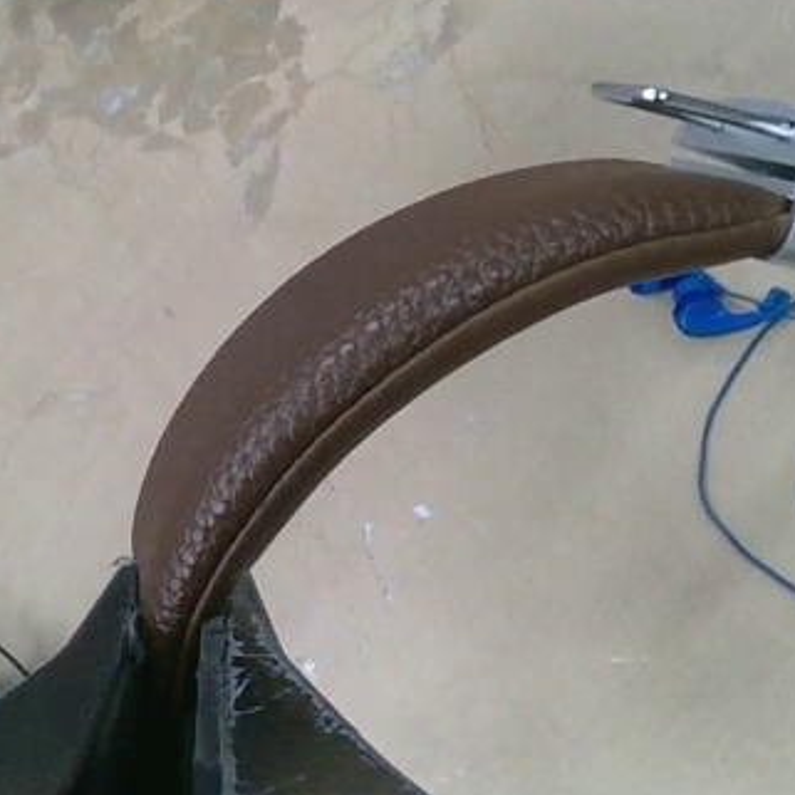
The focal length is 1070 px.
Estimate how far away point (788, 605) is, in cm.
34.6
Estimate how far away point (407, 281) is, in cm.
11.2
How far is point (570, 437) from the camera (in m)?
0.382
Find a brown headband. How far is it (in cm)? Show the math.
Pixel: (350, 338)
Edge pixels: (132, 536), (670, 169)
Apparent size = √((670 − 132)² + (536 − 169)²) = 651 px
Physical size ≈ 7.3 cm
Distance from the camera = focal length × physical size / apparent size = 1070 × 7.3 / 651 = 12.0 cm
